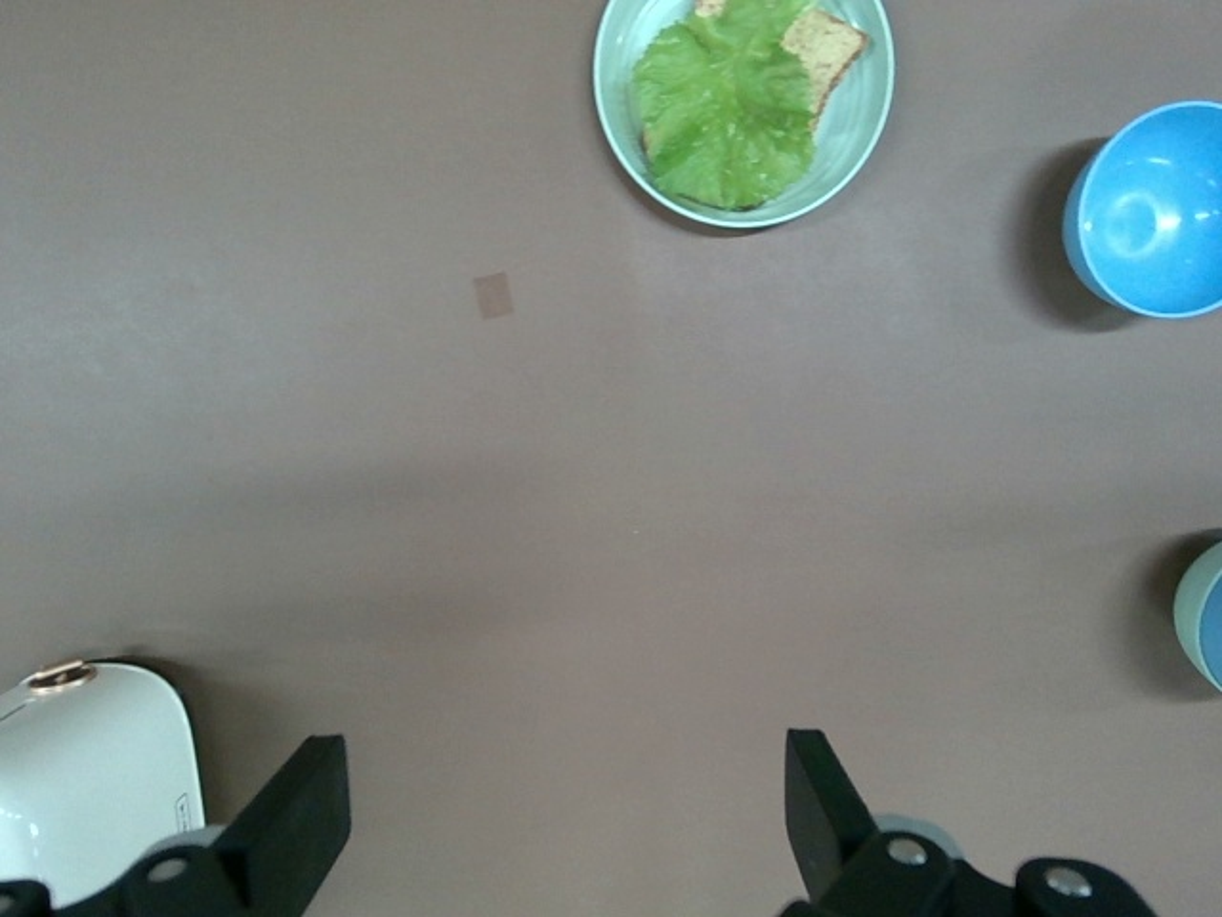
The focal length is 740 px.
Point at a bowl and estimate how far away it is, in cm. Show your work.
Position in the image: (1142, 209)
Edge pixels: (1142, 115), (1142, 314)
Size in the image = 314 - 115 = 199 px
Real size ≈ 12.6 cm
Distance = focal length * real size / size in the image = 740 * 12.6 / 199 = 46.9 cm
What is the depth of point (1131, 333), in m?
0.54
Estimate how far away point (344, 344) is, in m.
0.54
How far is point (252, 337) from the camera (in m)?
0.54
